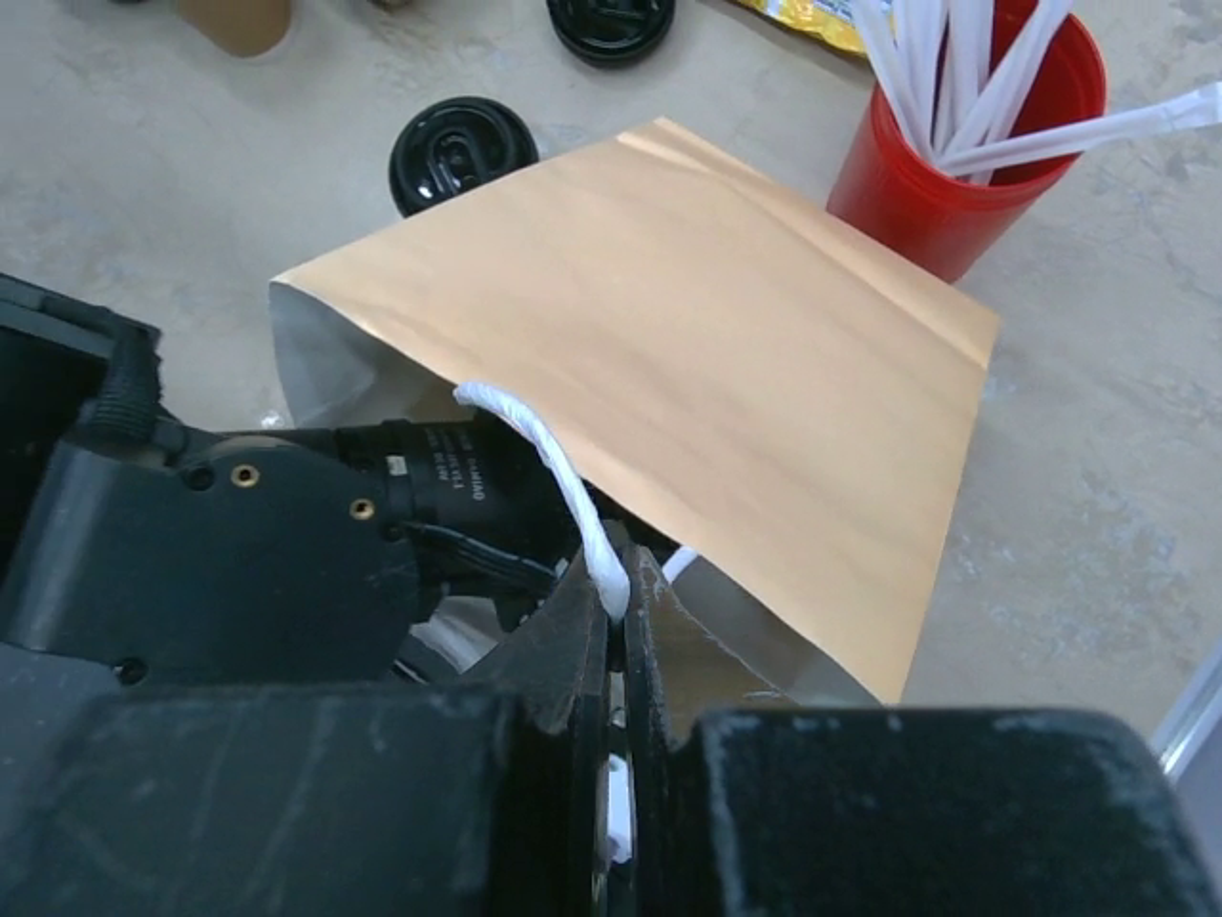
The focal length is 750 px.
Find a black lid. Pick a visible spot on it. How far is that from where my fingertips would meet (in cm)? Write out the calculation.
Where the fingertips would meet: pixel (619, 560), depth ≈ 14.9 cm
Black lid: pixel (468, 142), depth ≈ 42.5 cm
Forward = object depth − fingertip depth = 42.5 − 14.9 = 27.6 cm
Right of the fingertips ≈ -8.8 cm
Down from the fingertips ≈ -20.4 cm
Straight-line distance = √(forward² + right² + down²) = √(27.6² + (-8.8)² + (-20.4)²) = 35.4 cm
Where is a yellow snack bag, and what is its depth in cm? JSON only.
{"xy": [837, 33], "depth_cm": 49.6}
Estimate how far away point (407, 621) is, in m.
0.155
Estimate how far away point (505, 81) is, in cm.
54.0
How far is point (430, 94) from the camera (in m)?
0.544
